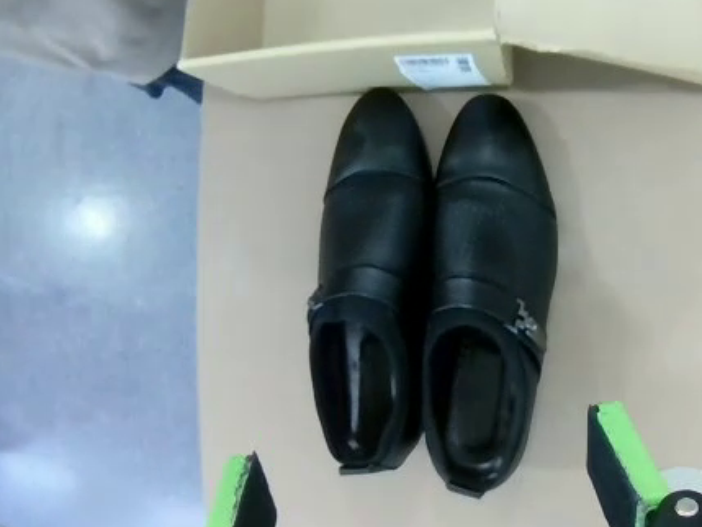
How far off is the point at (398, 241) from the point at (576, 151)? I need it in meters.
0.153 meters

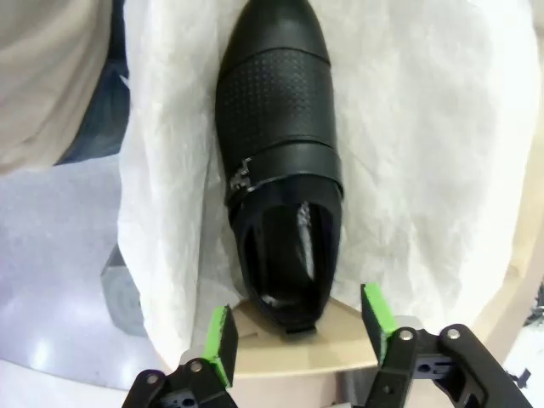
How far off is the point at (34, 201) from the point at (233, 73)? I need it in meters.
1.398 meters

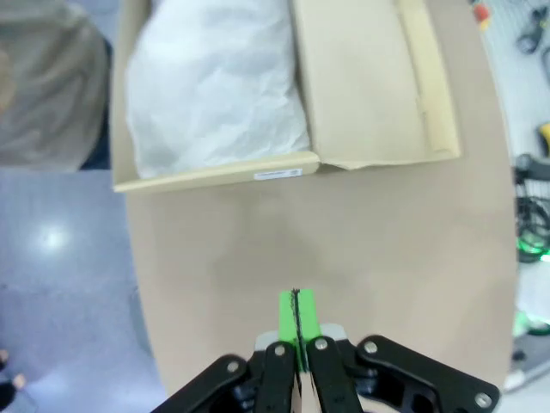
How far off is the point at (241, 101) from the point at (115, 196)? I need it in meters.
1.237 meters

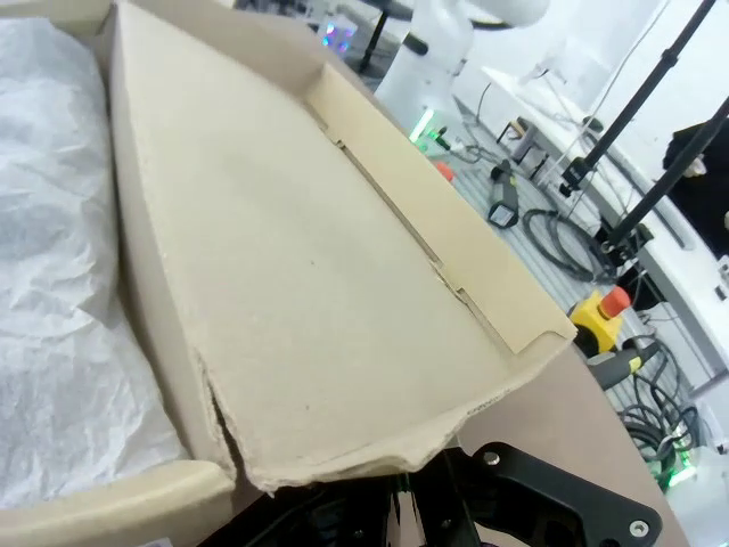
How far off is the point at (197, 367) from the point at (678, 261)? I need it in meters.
1.000 meters

